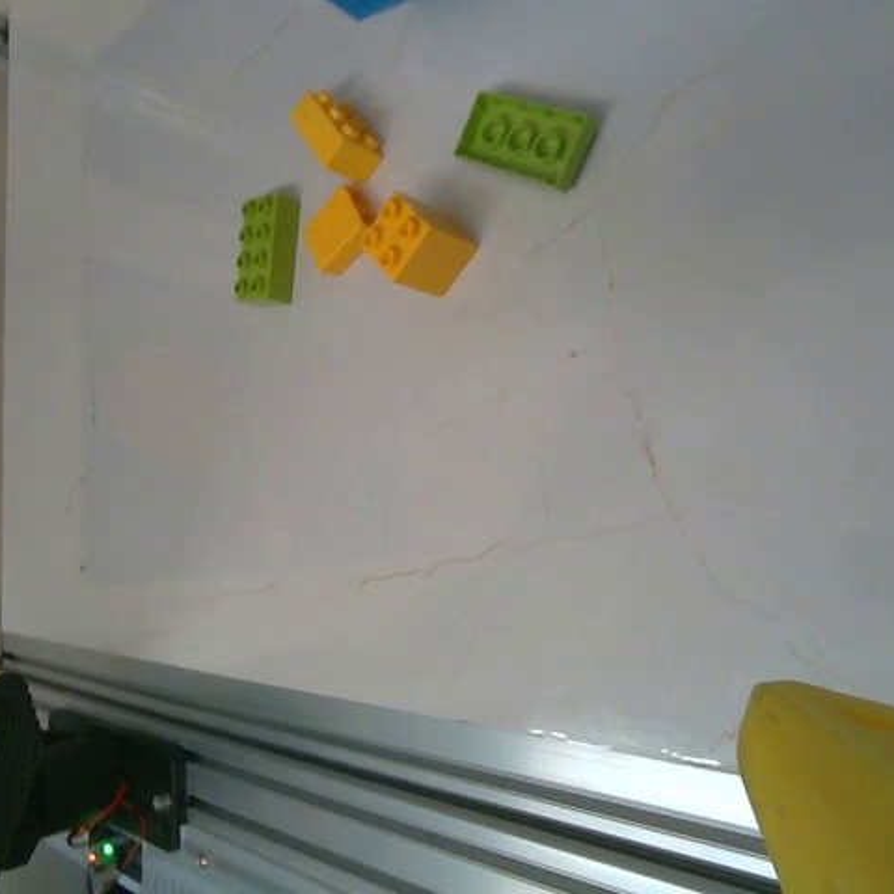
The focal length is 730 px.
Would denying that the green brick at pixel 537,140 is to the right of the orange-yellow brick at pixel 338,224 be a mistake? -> Yes.
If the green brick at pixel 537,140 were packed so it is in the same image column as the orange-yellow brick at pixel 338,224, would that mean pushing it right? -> No.
